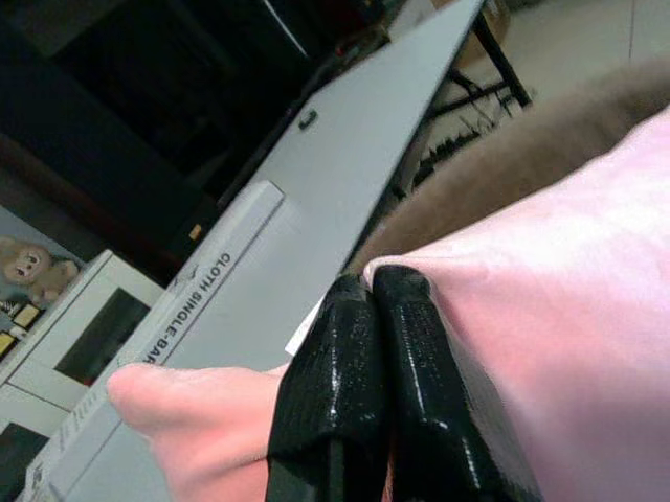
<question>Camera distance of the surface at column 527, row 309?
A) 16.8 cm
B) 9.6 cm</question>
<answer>B) 9.6 cm</answer>
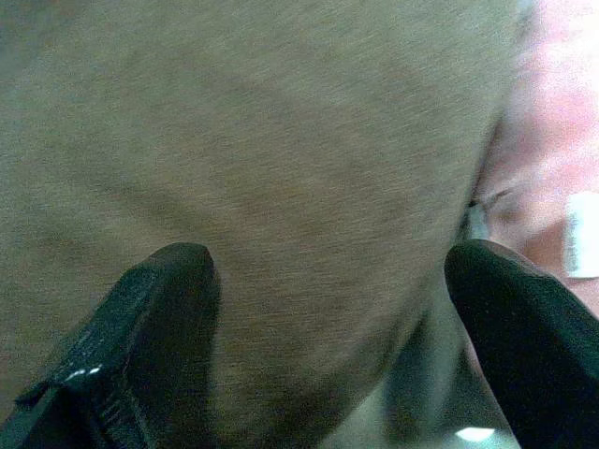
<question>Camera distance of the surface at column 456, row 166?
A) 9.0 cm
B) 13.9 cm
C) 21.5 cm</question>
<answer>B) 13.9 cm</answer>
